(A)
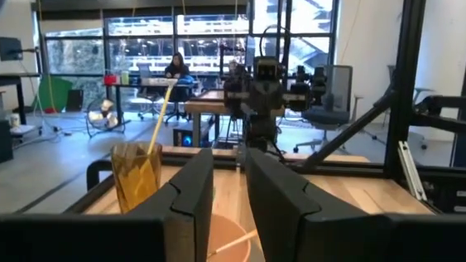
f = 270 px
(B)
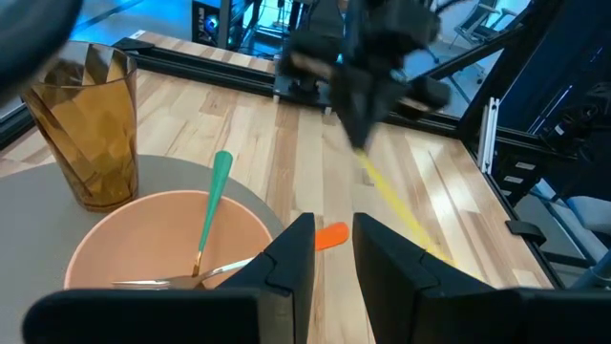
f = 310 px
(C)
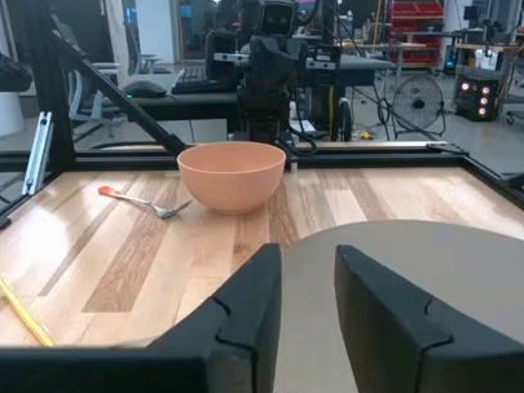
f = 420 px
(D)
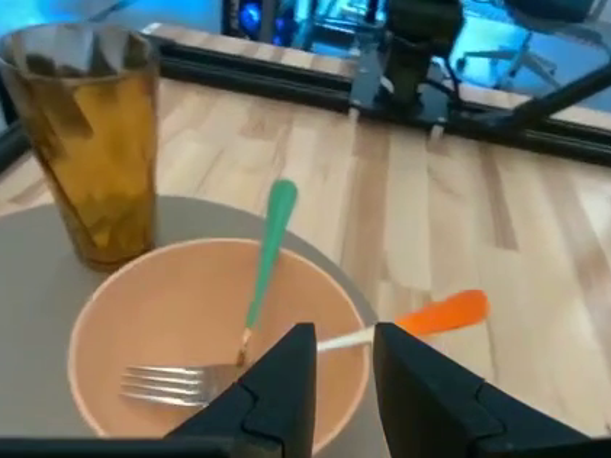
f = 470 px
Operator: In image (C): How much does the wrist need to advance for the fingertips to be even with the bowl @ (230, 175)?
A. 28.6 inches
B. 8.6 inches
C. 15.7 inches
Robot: C
